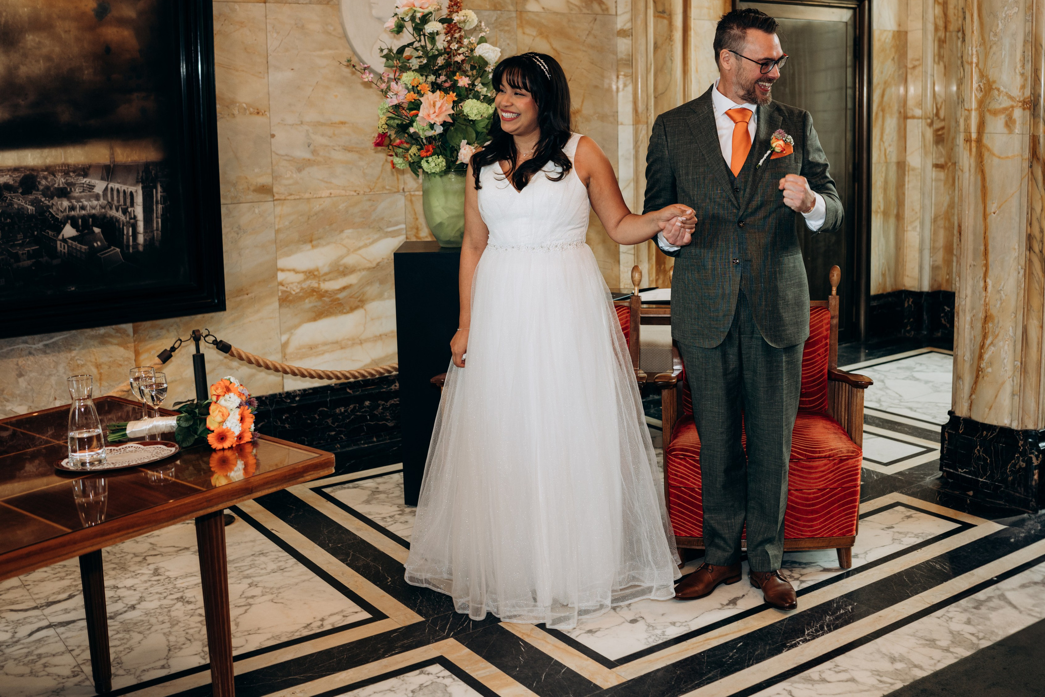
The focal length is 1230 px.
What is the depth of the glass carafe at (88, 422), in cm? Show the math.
Edge pixels: (83, 374), (87, 469)
True span ≈ 21.7 cm
Apparent span = √((87 - 83)² + (469 - 374)²) = 95 px
Depth = focal length · true span / apparent span = 1230 · 21.7 / 95 = 281.0 cm
